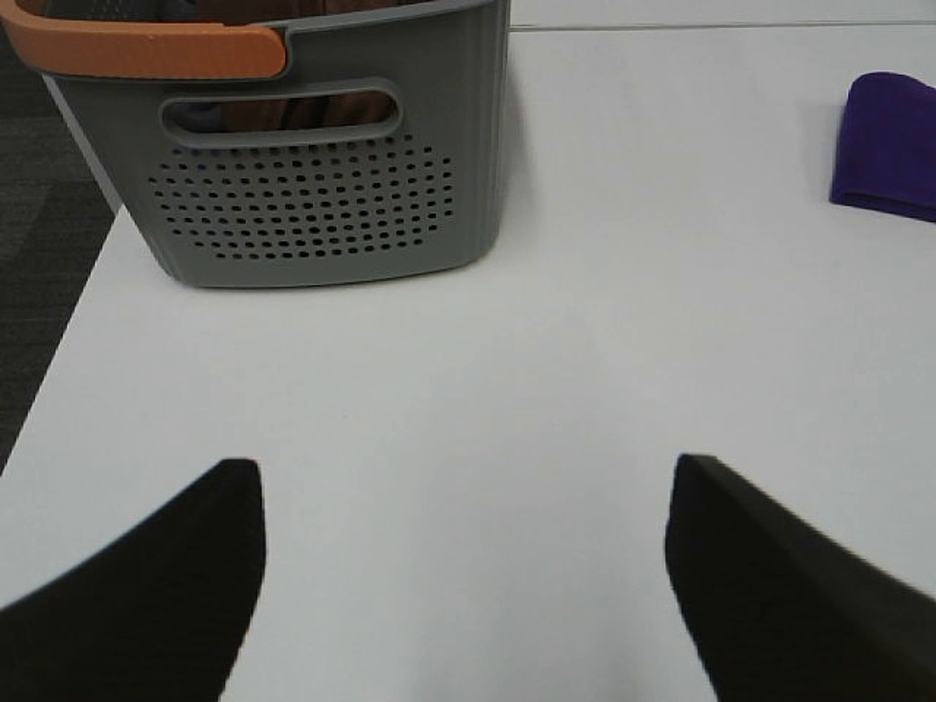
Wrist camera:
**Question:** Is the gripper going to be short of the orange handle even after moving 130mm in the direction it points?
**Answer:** Yep.

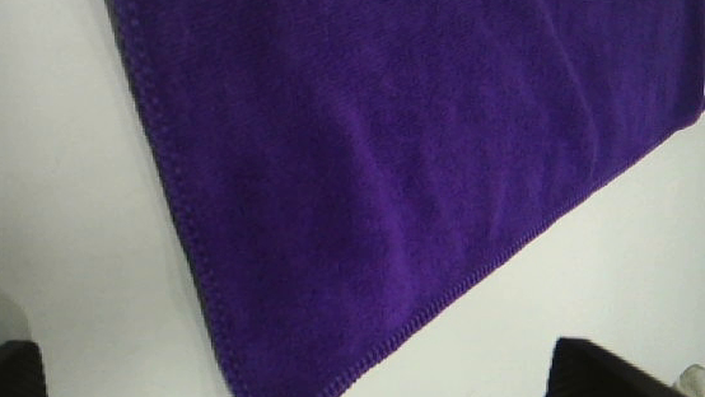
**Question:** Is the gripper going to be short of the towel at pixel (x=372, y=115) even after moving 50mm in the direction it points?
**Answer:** Yep.

